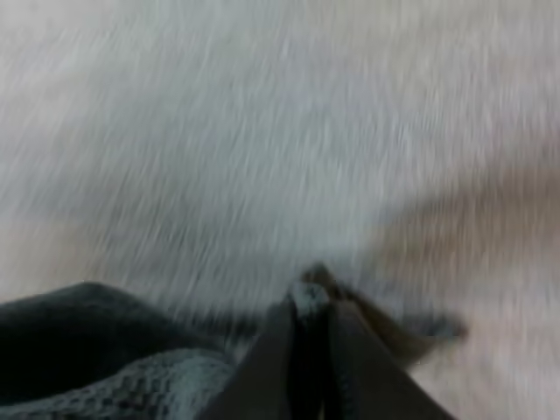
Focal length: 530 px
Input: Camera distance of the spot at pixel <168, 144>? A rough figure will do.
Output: 40 centimetres.
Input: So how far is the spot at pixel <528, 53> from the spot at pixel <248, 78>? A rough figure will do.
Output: 18 centimetres.
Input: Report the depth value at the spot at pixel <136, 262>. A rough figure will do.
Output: 41 centimetres.
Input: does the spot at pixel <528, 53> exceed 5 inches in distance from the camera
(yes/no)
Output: Yes.
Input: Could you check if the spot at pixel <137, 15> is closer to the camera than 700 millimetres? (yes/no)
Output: Yes.
